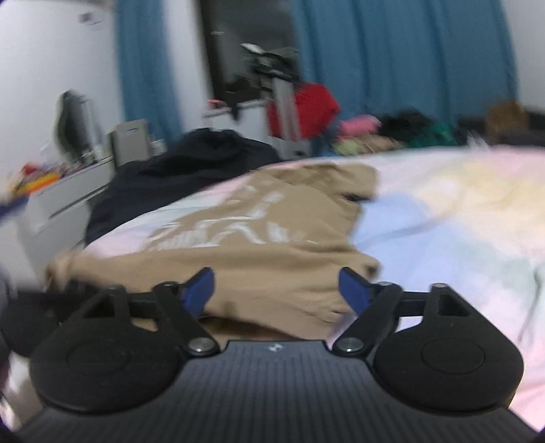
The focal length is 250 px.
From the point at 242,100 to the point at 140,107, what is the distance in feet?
2.70

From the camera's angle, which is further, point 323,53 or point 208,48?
point 208,48

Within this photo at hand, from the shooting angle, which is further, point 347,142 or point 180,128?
point 180,128

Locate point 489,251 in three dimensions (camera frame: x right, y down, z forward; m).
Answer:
(0.276, 0.052, 0.239)

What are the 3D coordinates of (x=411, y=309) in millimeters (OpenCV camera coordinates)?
(51, 37, 81)

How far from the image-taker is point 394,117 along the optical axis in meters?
1.28

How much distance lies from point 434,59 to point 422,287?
1.65 meters

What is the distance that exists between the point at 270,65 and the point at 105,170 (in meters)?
1.04

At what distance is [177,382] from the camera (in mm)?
42

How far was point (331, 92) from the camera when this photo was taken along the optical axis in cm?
136.7

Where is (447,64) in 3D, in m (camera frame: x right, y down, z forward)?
(1.090, -0.946, 1.139)

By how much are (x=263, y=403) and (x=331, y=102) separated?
1281 mm

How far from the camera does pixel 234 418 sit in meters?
0.04

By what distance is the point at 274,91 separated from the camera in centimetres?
104.6

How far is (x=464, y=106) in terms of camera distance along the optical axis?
1230 mm

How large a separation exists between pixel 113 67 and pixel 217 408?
7.574ft

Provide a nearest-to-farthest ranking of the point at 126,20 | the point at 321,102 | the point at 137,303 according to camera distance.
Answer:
1. the point at 137,303
2. the point at 321,102
3. the point at 126,20

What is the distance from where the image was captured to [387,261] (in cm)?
26.6

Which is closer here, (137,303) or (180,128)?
(137,303)

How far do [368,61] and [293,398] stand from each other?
1.65 m

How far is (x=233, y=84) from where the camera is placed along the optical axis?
1.71m

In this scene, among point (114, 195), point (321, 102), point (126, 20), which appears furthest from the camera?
point (126, 20)

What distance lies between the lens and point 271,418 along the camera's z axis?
0.04 meters
